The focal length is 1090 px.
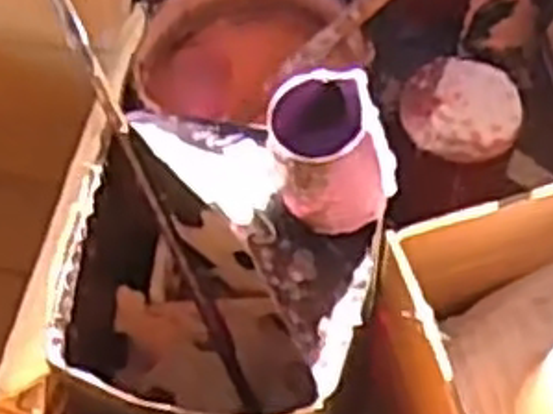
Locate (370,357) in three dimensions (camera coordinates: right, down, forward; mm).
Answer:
(91, 145, 1057)

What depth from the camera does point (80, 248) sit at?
883 mm

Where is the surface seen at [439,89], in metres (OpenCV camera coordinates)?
(0.168, -0.121, 1.114)

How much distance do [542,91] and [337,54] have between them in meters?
0.25

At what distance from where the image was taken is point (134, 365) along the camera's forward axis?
103.3 centimetres

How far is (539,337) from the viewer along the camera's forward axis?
0.98 m

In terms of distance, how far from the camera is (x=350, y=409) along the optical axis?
3.456 ft

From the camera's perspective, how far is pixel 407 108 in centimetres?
110.8

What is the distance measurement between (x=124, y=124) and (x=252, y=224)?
0.15 meters

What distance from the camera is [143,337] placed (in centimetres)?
103.1

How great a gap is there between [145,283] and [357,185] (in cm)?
28.3

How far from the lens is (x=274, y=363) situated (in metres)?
1.02

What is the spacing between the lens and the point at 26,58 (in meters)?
1.11

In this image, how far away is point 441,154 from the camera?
1086 millimetres

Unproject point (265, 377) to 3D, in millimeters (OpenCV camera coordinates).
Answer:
(-10, 156, 1015)

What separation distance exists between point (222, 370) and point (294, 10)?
46.5cm
